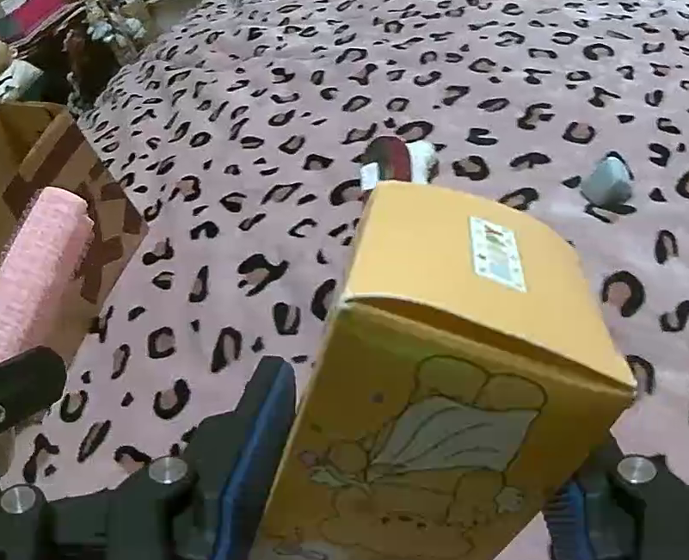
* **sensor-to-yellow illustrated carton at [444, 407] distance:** 2.9 inches
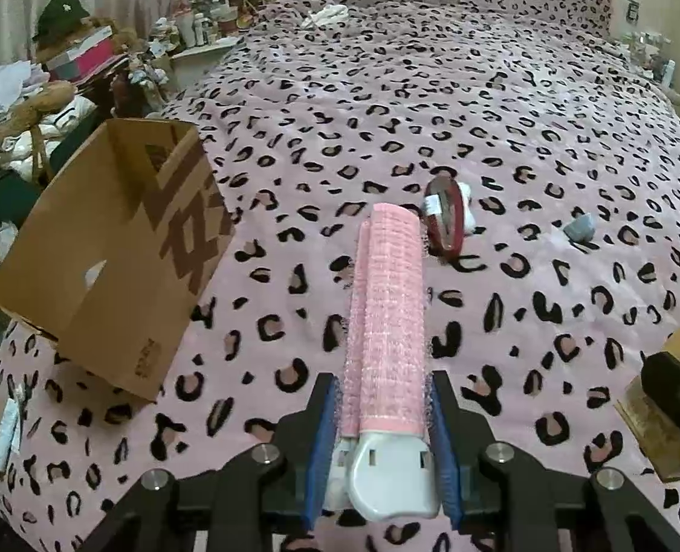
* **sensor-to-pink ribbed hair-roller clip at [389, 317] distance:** 4.4 inches
